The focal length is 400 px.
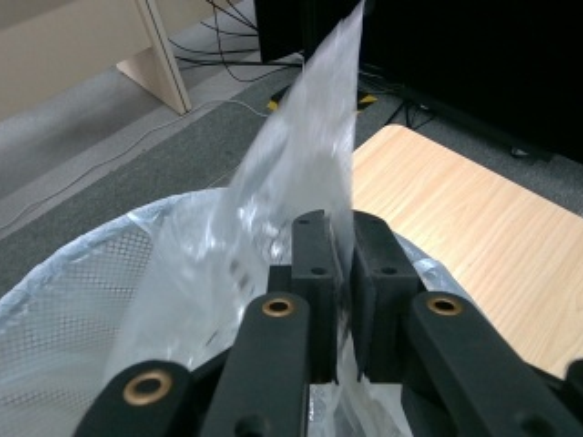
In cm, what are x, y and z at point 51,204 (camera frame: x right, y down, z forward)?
(-91.0, -5.2, 153.2)

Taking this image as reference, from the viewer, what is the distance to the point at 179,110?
1788 millimetres

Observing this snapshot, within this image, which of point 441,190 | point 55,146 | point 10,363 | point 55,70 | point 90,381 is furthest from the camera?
point 55,146

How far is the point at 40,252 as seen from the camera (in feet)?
4.552

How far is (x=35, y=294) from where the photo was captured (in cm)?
19.2

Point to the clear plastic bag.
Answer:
[303,164]

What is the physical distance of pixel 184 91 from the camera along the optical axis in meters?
1.722

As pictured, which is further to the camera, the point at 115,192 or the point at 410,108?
the point at 410,108

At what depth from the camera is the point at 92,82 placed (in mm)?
2016

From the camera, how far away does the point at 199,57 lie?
204.6cm

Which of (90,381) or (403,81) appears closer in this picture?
(90,381)

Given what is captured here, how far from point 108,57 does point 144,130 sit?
37.4 cm

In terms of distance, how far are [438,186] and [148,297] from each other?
0.442 meters

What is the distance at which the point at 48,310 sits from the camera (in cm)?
19.8

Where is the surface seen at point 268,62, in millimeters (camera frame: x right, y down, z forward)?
(-101, -702, 1784)

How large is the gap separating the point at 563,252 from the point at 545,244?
21mm

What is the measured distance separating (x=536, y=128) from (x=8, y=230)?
1.853 metres

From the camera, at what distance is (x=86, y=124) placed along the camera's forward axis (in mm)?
1817
